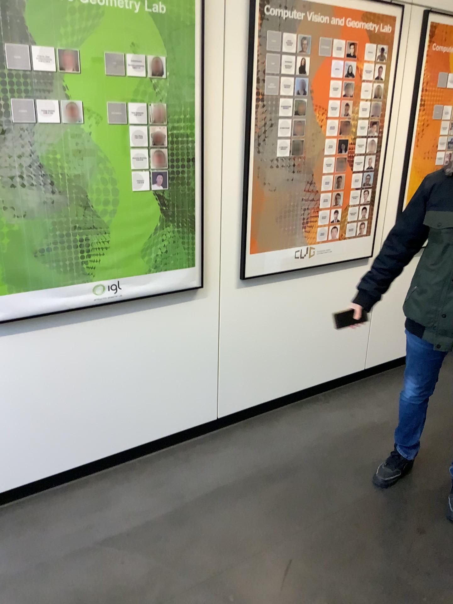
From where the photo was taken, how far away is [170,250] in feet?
7.23

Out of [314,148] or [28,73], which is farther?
[314,148]

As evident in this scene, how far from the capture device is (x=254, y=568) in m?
1.89

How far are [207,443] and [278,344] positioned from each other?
2.13 ft

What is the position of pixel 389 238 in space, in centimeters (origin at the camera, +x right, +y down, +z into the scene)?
(68, -24, 209)

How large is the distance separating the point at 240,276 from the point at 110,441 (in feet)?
3.28

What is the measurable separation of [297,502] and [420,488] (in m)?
0.59

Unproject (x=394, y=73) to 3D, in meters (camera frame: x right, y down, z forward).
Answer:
(0.87, -1.15, 2.59)

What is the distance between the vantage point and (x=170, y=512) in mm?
2146

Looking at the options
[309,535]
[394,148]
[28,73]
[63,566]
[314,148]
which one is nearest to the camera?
[28,73]

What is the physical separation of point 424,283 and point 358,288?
29 cm

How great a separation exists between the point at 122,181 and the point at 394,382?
223 centimetres

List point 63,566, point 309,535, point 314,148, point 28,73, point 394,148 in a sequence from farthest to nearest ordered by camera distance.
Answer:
point 394,148, point 314,148, point 309,535, point 63,566, point 28,73

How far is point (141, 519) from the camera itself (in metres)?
2.10

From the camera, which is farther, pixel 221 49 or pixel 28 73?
pixel 221 49

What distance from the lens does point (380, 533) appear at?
2059 millimetres

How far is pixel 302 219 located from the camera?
2.56m

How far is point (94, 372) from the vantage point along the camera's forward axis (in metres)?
2.21

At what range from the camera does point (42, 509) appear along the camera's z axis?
213 centimetres

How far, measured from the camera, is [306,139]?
243 centimetres

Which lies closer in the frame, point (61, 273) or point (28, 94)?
point (28, 94)

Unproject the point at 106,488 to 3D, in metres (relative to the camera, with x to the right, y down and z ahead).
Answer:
(-0.54, 0.87, 2.26)

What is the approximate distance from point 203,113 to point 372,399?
196 cm
